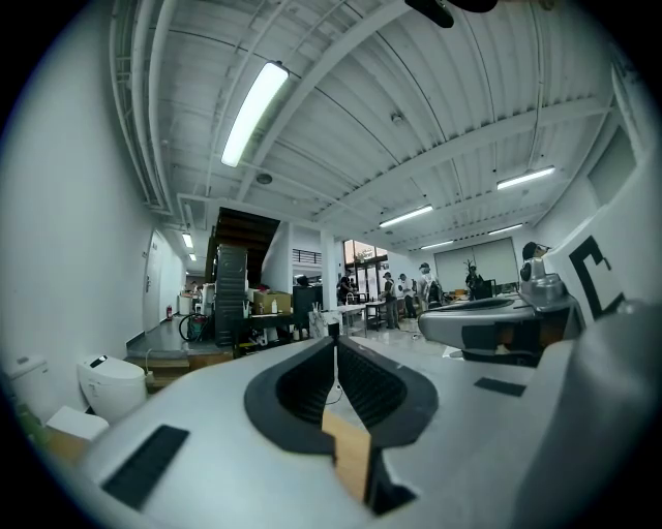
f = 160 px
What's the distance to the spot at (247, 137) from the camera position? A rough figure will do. 108 cm.
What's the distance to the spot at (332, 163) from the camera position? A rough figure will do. 195 cm.
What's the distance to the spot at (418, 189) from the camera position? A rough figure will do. 252 cm.
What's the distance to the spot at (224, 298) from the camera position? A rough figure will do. 215 cm.
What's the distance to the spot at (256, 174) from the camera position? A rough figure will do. 176 cm.
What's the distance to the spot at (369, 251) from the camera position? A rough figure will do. 474 cm.
